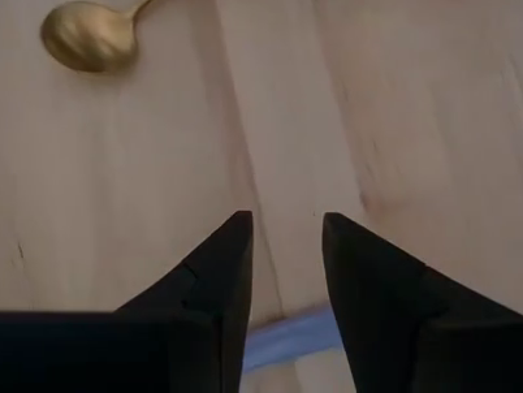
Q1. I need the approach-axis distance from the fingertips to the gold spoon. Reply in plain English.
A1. Along the gripper's pointing direction, the gold spoon lies ahead of the fingertips by 0.09 meters.

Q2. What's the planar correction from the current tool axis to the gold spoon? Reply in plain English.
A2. To point right at the gold spoon, I need to shift 0.08 meters to the left and 0.04 meters up.

